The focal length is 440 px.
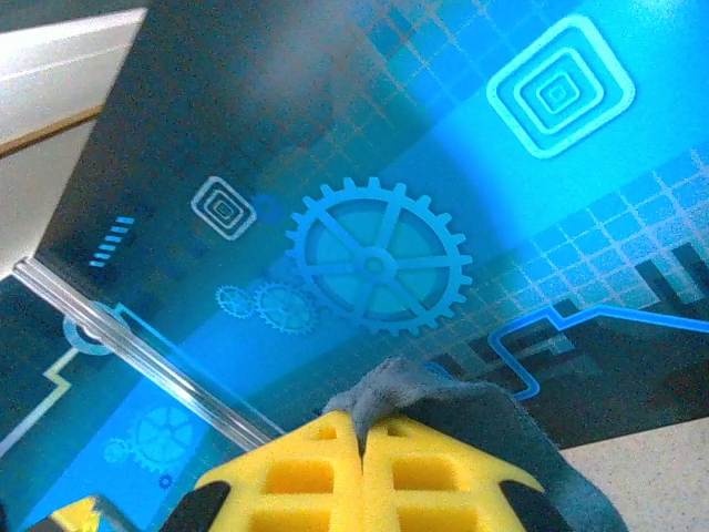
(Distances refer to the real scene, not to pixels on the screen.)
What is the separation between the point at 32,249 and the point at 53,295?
4.24 inches

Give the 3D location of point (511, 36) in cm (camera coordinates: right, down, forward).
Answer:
(15.7, -23.7, 43.5)

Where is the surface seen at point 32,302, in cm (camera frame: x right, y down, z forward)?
(-65.9, 6.4, 87.4)

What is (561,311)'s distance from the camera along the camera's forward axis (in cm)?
61.1

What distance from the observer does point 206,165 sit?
2.110 ft

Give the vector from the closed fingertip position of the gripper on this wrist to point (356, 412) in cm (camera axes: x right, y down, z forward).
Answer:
(-0.1, -0.6, -0.7)

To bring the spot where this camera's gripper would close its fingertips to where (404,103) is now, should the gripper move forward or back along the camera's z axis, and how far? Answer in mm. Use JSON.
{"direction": "forward", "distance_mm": 414}

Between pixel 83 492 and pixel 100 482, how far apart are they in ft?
0.10

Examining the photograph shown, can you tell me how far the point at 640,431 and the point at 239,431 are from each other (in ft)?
2.72

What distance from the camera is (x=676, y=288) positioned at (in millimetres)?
540

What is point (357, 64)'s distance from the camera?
1.632 ft

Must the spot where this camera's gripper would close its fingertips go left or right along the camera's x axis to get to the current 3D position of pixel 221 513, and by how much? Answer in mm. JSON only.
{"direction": "left", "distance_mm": 19}

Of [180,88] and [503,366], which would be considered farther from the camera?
[503,366]

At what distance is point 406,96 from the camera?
1.649 ft

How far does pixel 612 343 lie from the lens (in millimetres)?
615

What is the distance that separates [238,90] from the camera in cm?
55.9

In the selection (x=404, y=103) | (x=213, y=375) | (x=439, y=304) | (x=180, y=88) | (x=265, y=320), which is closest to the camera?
(x=404, y=103)

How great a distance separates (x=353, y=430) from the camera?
80 millimetres

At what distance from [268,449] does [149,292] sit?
879 millimetres

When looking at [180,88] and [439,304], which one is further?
[439,304]

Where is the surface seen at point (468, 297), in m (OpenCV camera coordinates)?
(0.166, 0.040, 0.645)

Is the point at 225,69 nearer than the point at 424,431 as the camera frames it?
No

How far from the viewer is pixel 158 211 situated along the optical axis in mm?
723

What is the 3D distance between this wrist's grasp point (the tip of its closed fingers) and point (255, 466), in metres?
0.03

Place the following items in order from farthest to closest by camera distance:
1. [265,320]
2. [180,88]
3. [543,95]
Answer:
[265,320] → [180,88] → [543,95]

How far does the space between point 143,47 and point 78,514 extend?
0.56 metres

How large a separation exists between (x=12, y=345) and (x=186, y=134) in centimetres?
57.4
